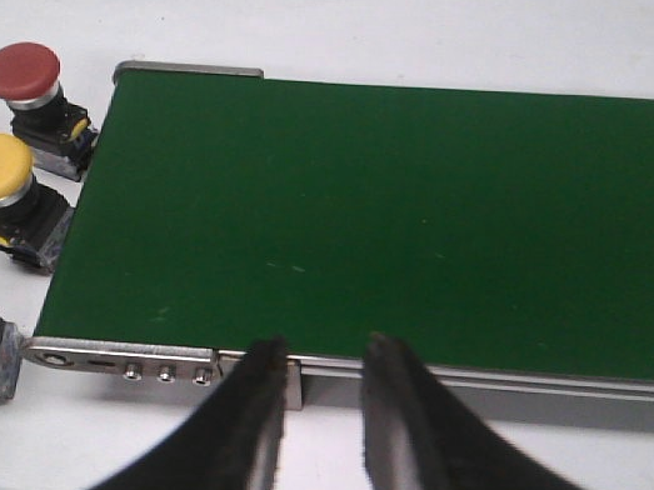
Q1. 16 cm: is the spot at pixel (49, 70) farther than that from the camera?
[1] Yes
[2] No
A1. 1

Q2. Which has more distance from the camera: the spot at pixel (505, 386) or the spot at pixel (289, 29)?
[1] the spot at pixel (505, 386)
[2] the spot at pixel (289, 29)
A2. 2

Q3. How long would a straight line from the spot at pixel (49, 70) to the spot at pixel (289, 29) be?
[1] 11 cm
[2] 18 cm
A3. 2

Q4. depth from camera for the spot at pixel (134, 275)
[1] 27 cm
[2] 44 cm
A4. 1

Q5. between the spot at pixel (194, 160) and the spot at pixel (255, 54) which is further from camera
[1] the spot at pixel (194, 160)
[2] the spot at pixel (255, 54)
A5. 2

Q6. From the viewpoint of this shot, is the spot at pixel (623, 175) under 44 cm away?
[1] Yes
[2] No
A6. 1

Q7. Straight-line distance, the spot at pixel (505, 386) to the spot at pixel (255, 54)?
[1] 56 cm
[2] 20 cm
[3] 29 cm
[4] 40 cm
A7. 3

